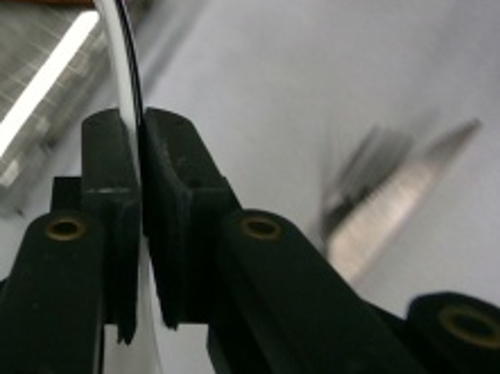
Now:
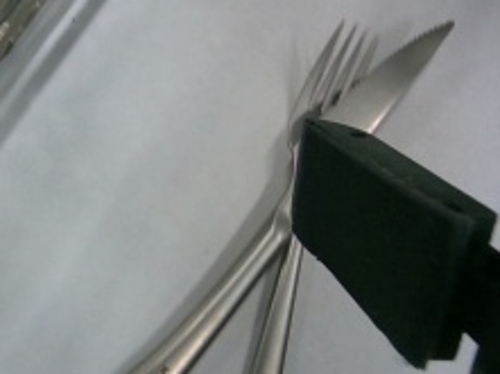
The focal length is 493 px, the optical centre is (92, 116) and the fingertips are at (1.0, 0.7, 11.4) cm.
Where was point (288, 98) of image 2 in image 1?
[320, 187]
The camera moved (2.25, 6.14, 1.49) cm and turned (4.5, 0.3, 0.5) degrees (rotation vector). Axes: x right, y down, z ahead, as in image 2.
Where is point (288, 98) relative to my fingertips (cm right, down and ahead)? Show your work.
Match in image 1: (320, 187)
Lens distortion: small
Corrected for the turn = (320, 187) rotated by (-4.5, -0.3, -0.5) degrees = (321, 225)
Parallax in y = 225 - 98 = 127 px
Pixels from centre = 225 - 116 = 109 px
Depth = (focal length * move down - pixels from centre * move ahead) / parallax = (493 * 6.14 - 109 * 1.49) / 127 = (3027.02 - 162.41) / 127 = 2864.61 / 127 = 22.6 cm
Right of the camera = (x - centre x) * depth / focal length = (288 - 92) * 22.6 / 493 = 9.0 cm
Down from the camera = (y - centre y) * depth / focal length = (98 - 116) * 22.6 / 493 = -0.8 cm
From the fingertips = (right, down, depth) - fingertips = (9.0, -0.8, 22.6) - (1.0, 0.7, 11.4) = (8.0, -1.5, 11.2) cm
Between the fingers? no
